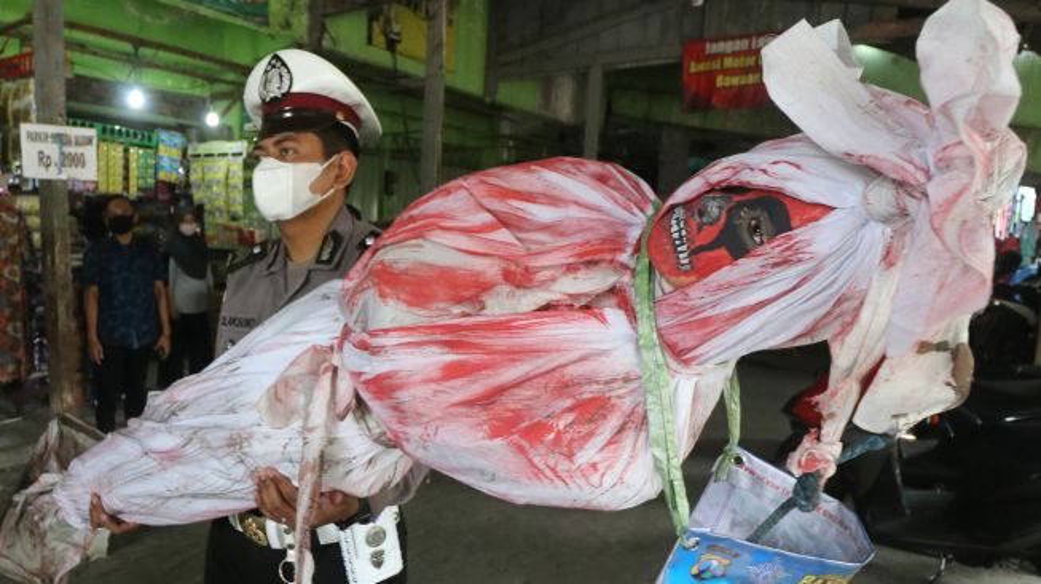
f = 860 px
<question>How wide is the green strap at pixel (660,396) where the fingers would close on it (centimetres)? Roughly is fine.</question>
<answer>3 cm</answer>
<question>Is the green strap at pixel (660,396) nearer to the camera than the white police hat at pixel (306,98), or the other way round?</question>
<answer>the green strap</answer>
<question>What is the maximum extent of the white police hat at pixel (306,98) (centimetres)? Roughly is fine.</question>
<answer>27 cm</answer>
